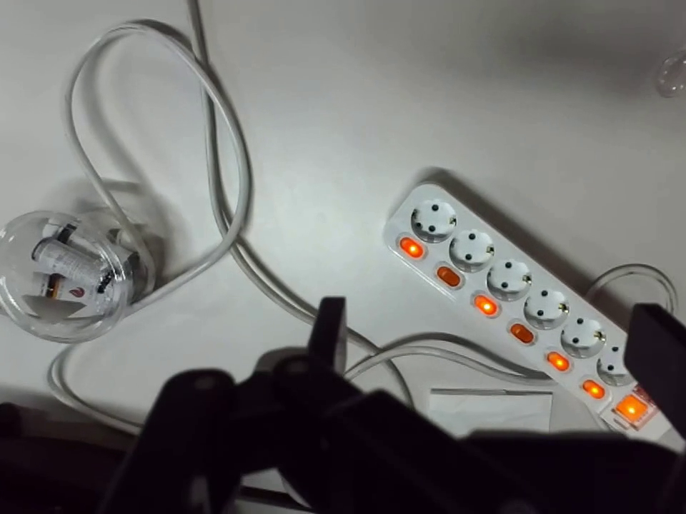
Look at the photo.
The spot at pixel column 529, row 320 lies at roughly 456 mm from the camera.
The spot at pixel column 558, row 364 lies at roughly 456 mm from the camera.
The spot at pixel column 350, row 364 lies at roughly 532 mm from the camera.
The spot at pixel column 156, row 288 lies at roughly 536 mm from the camera.
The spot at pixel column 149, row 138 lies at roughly 499 mm from the camera.
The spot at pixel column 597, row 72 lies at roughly 432 mm from the camera.
